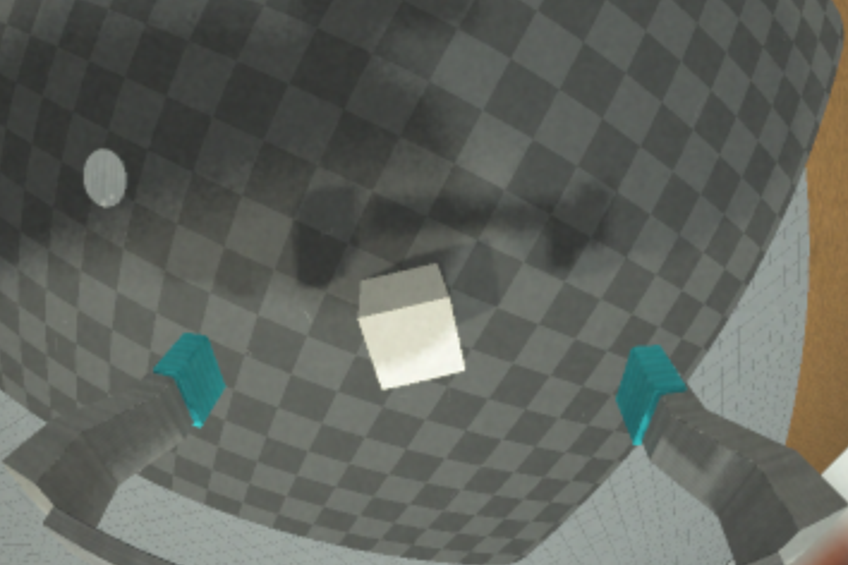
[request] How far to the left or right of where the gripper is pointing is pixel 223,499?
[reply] Left: 111 millimeters
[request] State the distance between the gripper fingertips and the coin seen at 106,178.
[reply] 130 millimeters
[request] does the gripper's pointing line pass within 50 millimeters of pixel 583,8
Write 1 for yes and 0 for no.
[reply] 0
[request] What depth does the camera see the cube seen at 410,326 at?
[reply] 123 millimeters
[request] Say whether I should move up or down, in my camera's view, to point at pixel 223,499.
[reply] Down
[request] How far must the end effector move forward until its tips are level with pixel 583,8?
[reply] 71 millimeters
